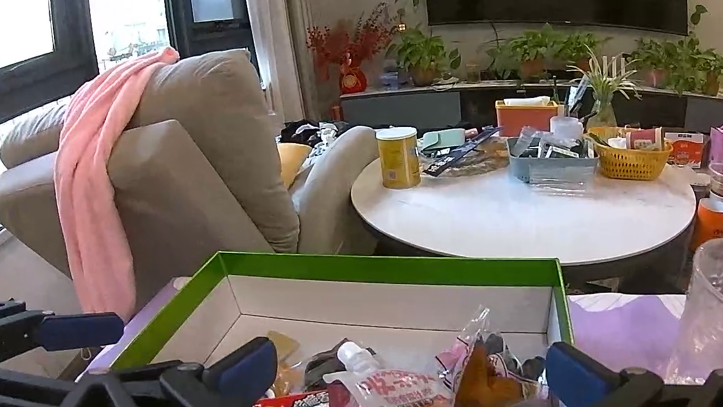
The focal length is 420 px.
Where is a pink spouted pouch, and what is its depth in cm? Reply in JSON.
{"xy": [396, 400], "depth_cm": 19.7}
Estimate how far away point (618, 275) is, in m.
0.576
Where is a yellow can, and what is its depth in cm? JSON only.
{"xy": [399, 158], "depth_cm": 84.3}
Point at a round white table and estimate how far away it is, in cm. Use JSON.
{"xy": [519, 219], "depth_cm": 68.6}
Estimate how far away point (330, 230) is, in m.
0.779
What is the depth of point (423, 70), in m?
2.161
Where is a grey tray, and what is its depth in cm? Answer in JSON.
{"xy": [552, 163], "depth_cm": 76.1}
